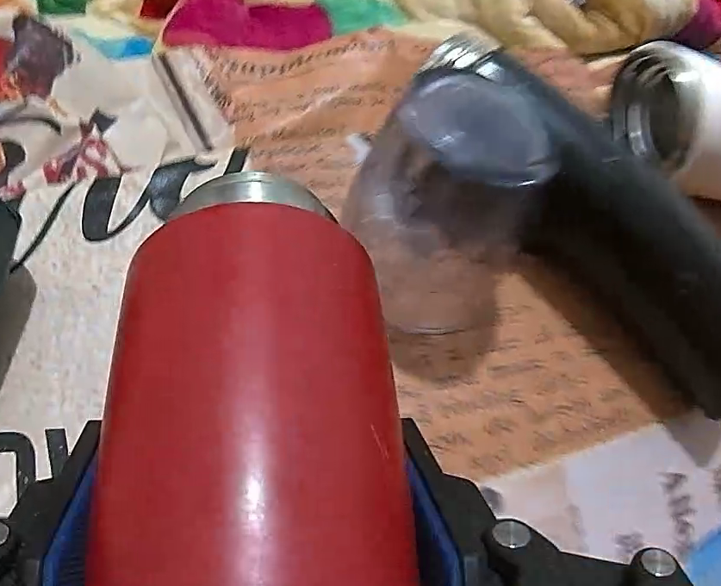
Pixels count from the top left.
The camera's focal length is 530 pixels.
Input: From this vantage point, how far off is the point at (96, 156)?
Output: Estimated at 29.1 centimetres.
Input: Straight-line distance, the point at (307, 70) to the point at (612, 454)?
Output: Estimated: 35.0 centimetres.
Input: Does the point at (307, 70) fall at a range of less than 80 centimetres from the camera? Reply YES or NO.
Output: YES
